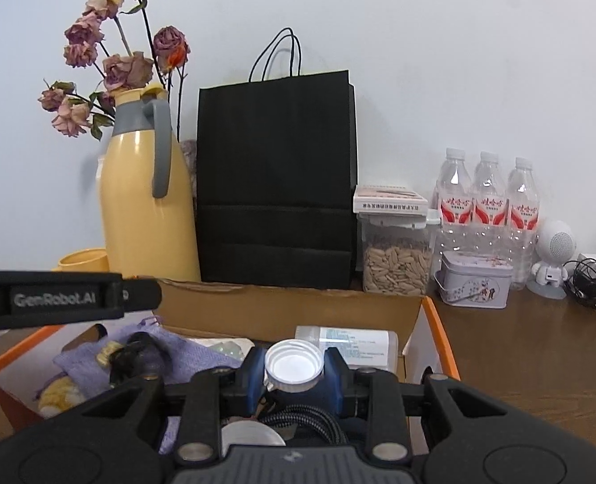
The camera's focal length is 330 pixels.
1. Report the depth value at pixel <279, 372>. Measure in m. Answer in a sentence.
Along the camera's viewing axis, pixel <279, 372> is 0.121 m out.
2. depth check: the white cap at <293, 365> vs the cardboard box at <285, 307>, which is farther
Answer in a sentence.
Between the white cap at <293, 365> and the cardboard box at <285, 307>, the object deeper in the scene is the cardboard box.
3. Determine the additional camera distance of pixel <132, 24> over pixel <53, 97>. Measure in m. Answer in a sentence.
The difference in camera distance, pixel <132, 24> minus pixel <53, 97>, is 0.103 m.
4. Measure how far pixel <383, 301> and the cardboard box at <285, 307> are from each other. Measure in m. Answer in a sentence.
Going straight from pixel <383, 301> to the cardboard box at <285, 307> covers 0.098 m.
